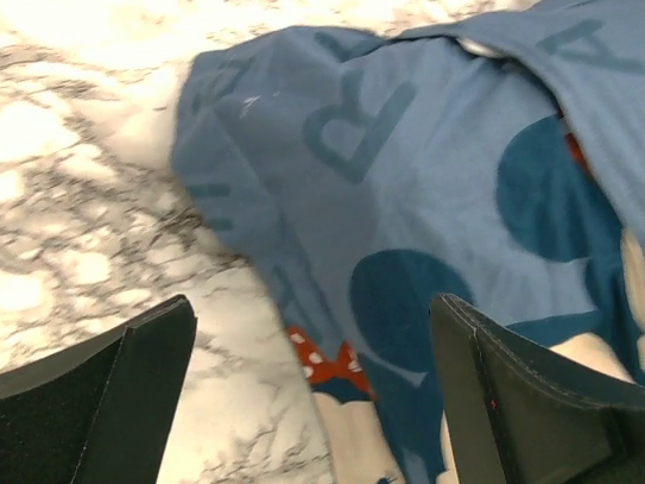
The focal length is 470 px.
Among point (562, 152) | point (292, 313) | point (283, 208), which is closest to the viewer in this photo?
point (562, 152)

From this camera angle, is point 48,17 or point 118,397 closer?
point 118,397

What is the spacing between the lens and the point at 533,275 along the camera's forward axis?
223 millimetres

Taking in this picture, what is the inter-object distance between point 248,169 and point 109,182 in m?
0.114

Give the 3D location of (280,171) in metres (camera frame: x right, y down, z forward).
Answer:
(-0.023, -0.039, 0.258)

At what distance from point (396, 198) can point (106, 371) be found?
0.155m

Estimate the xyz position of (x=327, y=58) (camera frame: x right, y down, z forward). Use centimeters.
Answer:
(0.3, -9.9, 25.4)

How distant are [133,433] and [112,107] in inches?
11.49

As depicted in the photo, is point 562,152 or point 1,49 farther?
point 1,49

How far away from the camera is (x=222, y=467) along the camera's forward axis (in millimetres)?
314

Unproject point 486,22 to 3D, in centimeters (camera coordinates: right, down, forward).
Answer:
(8.8, -11.8, 24.7)

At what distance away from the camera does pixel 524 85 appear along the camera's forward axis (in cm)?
23.5

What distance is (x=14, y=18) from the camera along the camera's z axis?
1.049 feet

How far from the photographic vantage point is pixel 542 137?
0.225m

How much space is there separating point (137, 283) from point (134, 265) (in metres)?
0.012

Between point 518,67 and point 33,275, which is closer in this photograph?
point 518,67

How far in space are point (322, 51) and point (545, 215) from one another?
0.148 metres

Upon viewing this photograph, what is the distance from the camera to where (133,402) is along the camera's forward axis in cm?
10.3

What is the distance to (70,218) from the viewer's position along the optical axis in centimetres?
30.7

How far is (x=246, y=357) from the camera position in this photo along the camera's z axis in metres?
0.339

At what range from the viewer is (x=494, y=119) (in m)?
0.226

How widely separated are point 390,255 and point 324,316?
0.097 metres

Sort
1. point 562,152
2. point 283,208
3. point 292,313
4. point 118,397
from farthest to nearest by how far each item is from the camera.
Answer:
point 292,313 → point 283,208 → point 562,152 → point 118,397
